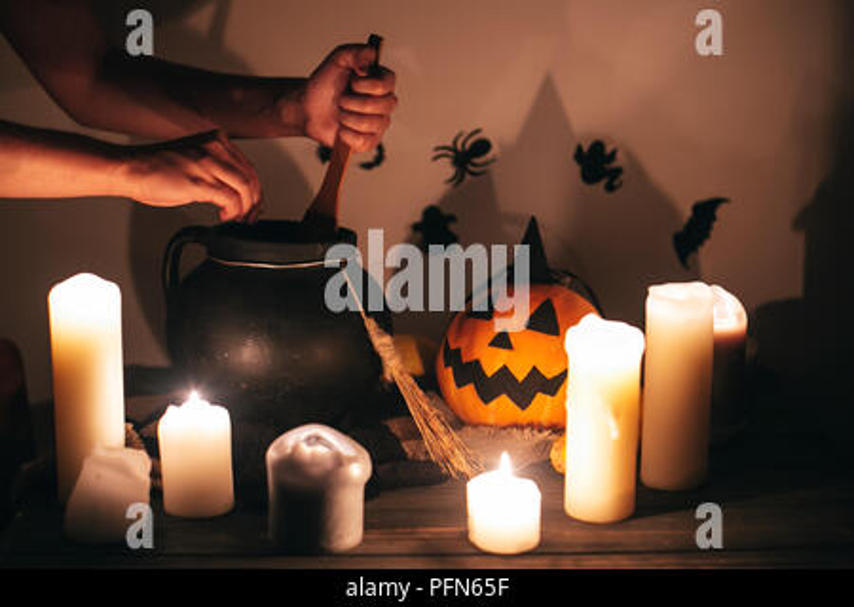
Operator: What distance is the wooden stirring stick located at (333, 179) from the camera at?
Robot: The wooden stirring stick located at (333, 179) sits about 1.47 meters away.
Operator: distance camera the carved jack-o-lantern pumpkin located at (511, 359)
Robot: The depth is 1.49 meters.
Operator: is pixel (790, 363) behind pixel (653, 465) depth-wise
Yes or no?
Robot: Yes.
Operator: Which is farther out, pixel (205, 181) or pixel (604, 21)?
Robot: That would be pixel (604, 21).
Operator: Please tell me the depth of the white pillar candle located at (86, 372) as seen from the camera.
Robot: About 1.35 meters.
